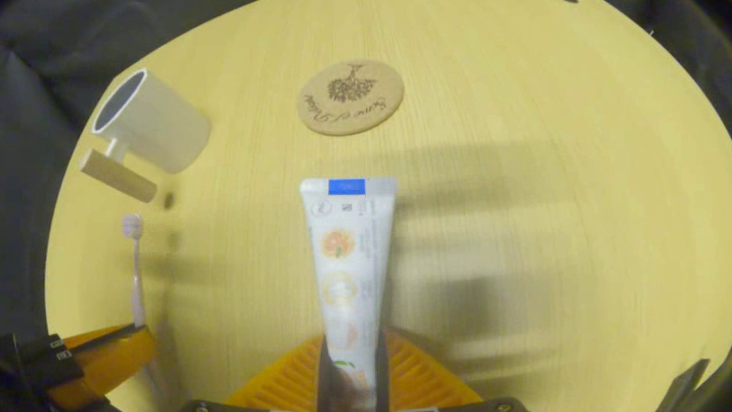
**Question:** How much distance separates the camera from the spot at pixel column 427, row 30 (centimetres)? Format: JSON
**Answer:** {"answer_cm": 23.7}

**Question:** Estimate the distance from the camera to the toothpaste located at column 347, row 264. In centimetres, please. Format: JSON
**Answer:** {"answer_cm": 10.5}

**Question:** How far is the spot at pixel column 427, row 30 away from the toothpaste located at column 347, row 264 (centimetres)? Format: JSON
**Answer:** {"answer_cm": 27.1}

**Question:** how much deeper in the frame is the spot at pixel column 373, row 93 than the spot at pixel column 535, row 398
In centimetres, please. Format: JSON
**Answer:** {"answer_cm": 9.8}

**Question:** Estimate depth: the spot at pixel column 316, row 141. In centimetres, please. Format: JSON
**Answer:** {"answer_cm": 21.1}

**Question:** how far away is the spot at pixel column 146, row 221 from the camera in this shot
In centimetres, please. Format: JSON
**Answer:** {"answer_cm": 23.1}

**Question:** Estimate, in the real 3D scene, the distance from the spot at pixel column 146, row 221 to the spot at pixel column 535, row 398. In centimetres, please. Format: JSON
**Answer:** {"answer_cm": 36.7}

**Question:** Calculate the distance from the spot at pixel column 373, row 93 to the spot at pixel column 347, row 299. In centimetres, please. Format: JSON
**Answer:** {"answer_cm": 17.6}

